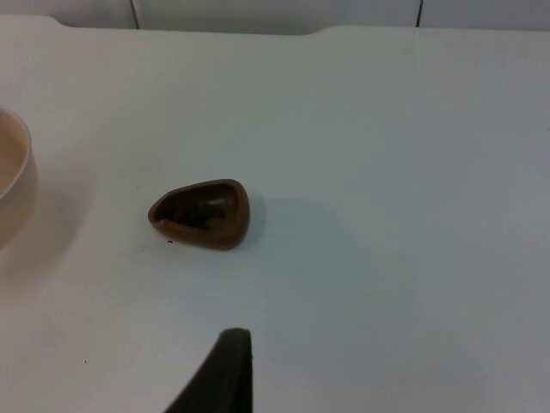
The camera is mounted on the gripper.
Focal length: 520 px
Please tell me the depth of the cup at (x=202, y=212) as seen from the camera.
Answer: About 49.6 cm.
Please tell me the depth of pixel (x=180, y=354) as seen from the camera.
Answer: About 41.6 cm.
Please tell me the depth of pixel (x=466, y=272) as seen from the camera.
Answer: About 45.5 cm.
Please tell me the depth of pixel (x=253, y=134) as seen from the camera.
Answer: About 58.7 cm.
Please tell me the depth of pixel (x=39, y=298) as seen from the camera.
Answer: About 45.7 cm.
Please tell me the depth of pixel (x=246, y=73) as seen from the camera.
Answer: About 66.4 cm.
